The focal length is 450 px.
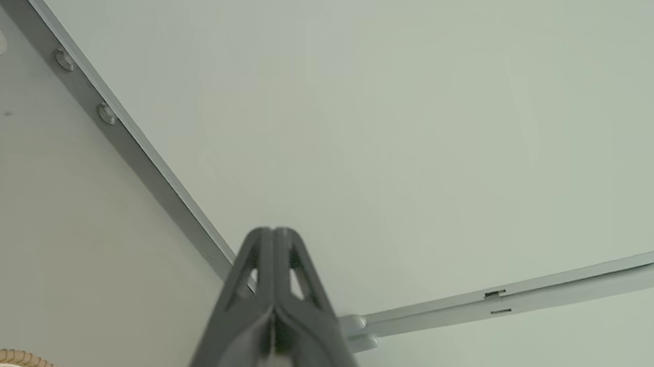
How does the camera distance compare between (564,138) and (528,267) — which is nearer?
(564,138)

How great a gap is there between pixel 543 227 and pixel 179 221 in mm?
651

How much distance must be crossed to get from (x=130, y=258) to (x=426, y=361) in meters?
0.679

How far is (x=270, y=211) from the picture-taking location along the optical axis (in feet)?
2.592

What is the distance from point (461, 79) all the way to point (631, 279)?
0.495 metres

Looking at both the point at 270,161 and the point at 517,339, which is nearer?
the point at 270,161

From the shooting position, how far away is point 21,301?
0.497 metres

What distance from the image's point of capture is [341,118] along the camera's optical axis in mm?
698

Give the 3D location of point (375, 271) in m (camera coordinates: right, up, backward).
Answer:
(0.092, -0.167, -0.855)

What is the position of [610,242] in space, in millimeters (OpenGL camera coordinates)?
(467, -100, -796)

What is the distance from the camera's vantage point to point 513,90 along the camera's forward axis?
66.8 centimetres

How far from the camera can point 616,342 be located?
0.919 metres

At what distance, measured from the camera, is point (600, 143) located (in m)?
0.702

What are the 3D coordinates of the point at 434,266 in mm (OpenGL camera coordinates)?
(195, -153, -842)

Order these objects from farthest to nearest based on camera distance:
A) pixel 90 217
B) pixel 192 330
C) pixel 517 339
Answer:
pixel 517 339
pixel 192 330
pixel 90 217

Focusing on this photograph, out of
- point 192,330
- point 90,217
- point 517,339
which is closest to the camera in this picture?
point 90,217

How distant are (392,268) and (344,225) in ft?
0.436

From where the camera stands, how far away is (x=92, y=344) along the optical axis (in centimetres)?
56.7

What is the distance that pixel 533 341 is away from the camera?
0.935 metres

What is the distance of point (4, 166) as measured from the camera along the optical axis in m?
0.550

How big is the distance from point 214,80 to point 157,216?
0.967 ft

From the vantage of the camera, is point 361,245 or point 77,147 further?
point 361,245

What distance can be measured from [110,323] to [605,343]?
36.75 inches
